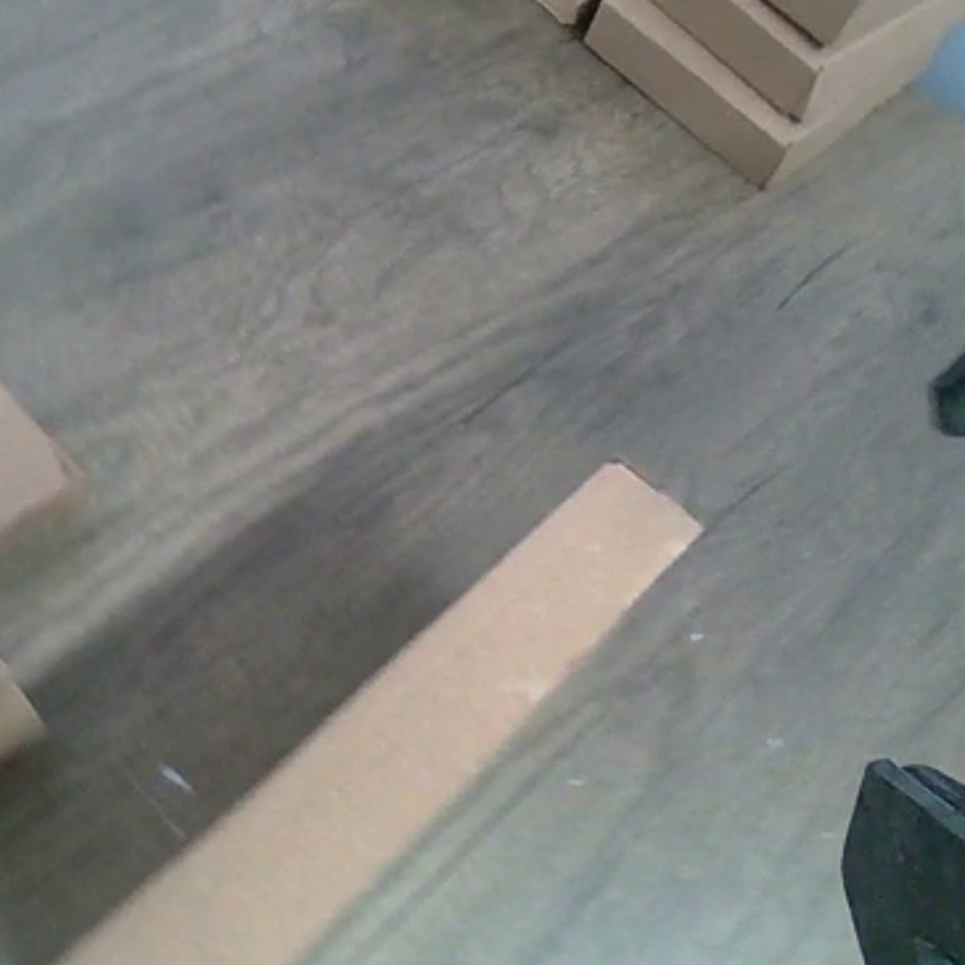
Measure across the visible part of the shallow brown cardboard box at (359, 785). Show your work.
True span ≈ 3.1 cm
Endpoints: (312, 736), (412, 842)
Apparent span = sqrt((412 - 312)^2 + (842 - 736)^2) = 146 px
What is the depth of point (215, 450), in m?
0.413
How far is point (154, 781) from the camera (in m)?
0.346
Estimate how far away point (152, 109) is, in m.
0.499
